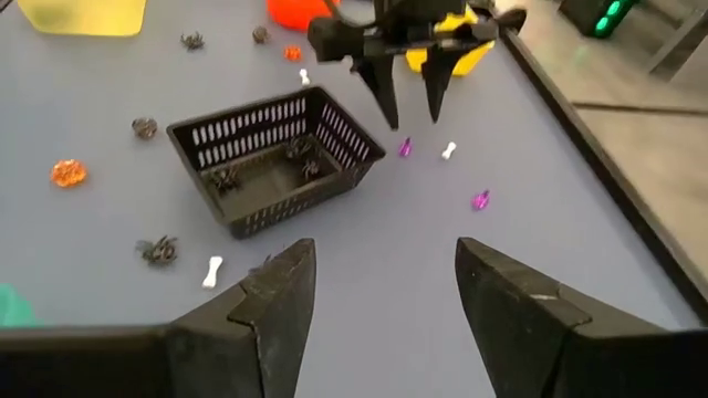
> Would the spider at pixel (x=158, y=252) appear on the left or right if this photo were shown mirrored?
right
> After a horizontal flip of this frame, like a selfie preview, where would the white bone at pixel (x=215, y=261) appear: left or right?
right
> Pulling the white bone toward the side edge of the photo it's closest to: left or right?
left
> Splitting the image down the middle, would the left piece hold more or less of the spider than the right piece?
more
